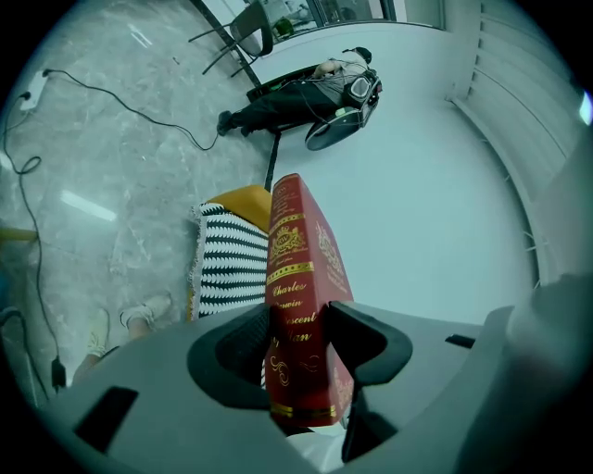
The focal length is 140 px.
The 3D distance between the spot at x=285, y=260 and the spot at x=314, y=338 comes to 2 inches.
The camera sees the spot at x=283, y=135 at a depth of 55 inches.
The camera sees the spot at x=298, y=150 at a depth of 49 inches.
